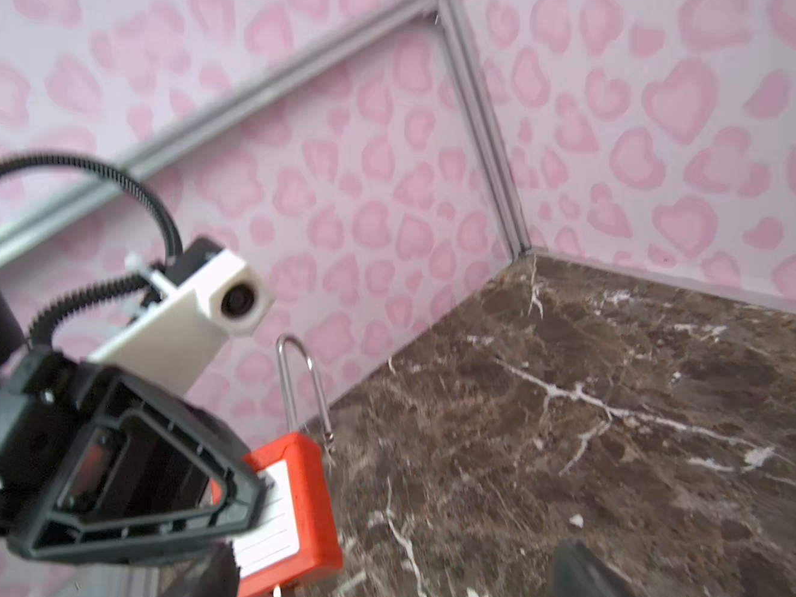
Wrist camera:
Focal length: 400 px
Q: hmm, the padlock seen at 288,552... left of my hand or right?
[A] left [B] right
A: [A]
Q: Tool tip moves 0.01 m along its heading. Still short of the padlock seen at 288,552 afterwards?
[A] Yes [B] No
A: [A]
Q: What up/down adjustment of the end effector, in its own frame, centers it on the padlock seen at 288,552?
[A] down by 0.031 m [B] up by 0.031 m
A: [A]
